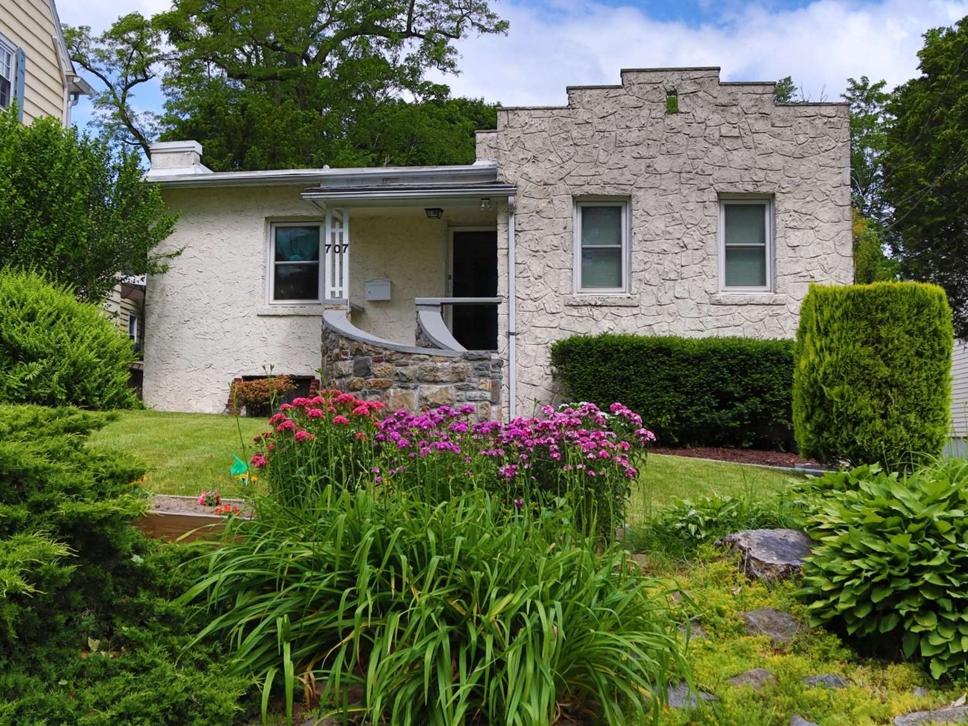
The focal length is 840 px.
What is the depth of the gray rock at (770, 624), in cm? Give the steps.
Endpoints: (742, 613), (794, 636)
True size ≈ 26.3 cm
Apparent size = sqrt((794 - 742)^2 + (636 - 613)^2) = 57 px
Distance = focal length * true size / apparent size = 840 * 26.3 / 57 = 387.6 cm
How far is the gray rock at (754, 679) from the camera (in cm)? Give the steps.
Endpoints: (736, 686), (770, 671)
True size ≈ 15.2 cm
Apparent size = sqrt((770 - 736)^2 + (686 - 671)^2) = 37 px
Distance = focal length * true size / apparent size = 840 * 15.2 / 37 = 345.1 cm
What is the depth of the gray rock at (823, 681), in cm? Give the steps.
Endpoints: (803, 681), (849, 681)
True size ≈ 18.8 cm
Apparent size = 849 - 803 = 46 px
Distance = focal length * true size / apparent size = 840 * 18.8 / 46 = 343.3 cm
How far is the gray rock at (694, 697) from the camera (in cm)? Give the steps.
Endpoints: (667, 697), (717, 697)
True size ≈ 19.5 cm
Apparent size = 717 - 667 = 50 px
Distance = focal length * true size / apparent size = 840 * 19.5 / 50 = 327.6 cm
